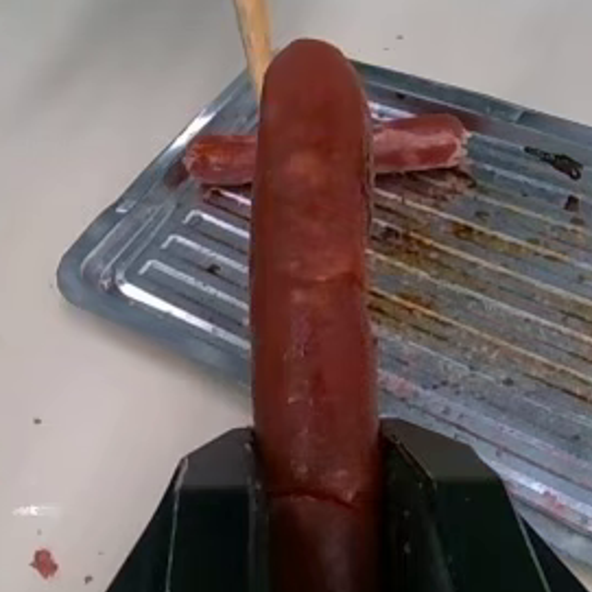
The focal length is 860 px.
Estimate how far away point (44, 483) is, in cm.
25.6
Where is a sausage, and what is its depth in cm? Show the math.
Position in the image: (313, 337)
Opposite edges: (254, 418), (376, 412)
Apparent size = sqrt((376 - 254)^2 + (418 - 412)^2) = 122 px
True size ≈ 1.3 cm
Distance from the camera = focal length * true size / apparent size = 860 * 1.3 / 122 = 9.2 cm
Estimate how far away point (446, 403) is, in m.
0.249
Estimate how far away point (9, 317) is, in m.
0.290
